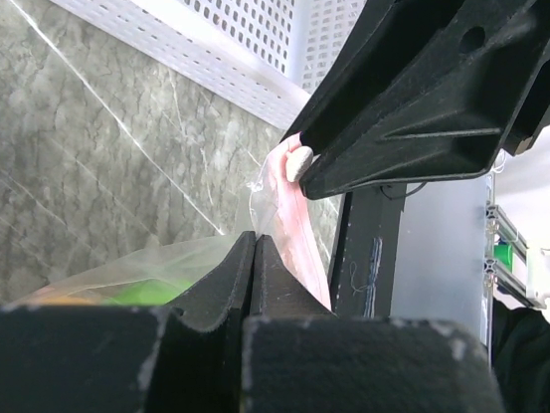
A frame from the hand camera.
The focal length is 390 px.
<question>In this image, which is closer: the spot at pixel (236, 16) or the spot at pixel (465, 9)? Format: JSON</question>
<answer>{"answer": "spot at pixel (465, 9)"}</answer>
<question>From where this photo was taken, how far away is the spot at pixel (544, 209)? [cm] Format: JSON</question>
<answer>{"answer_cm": 146.2}</answer>
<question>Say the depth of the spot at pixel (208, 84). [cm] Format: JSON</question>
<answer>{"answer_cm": 29.7}</answer>
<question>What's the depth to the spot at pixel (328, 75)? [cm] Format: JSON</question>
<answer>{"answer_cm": 15.6}</answer>
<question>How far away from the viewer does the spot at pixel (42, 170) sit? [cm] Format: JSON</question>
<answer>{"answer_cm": 22.9}</answer>
